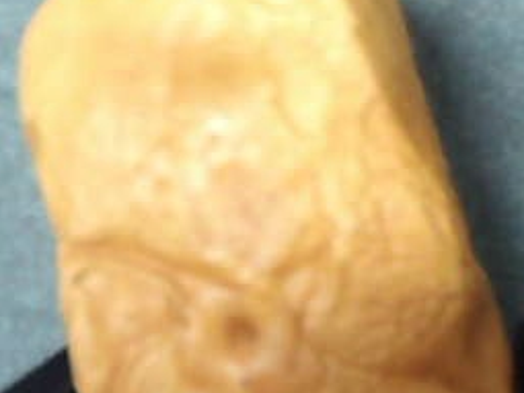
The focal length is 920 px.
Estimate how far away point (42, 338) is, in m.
0.15
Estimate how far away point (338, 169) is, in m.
0.10
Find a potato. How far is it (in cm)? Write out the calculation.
Location: (264, 258)
Opposite edges: (64, 317), (452, 190)
Size in pixels = √((452 − 64)² + (317 − 190)²) = 408 px
Real size ≈ 4.5 cm
Depth = focal length × real size / size in pixels = 920 × 4.5 / 408 = 10.1 cm
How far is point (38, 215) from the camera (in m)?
0.15
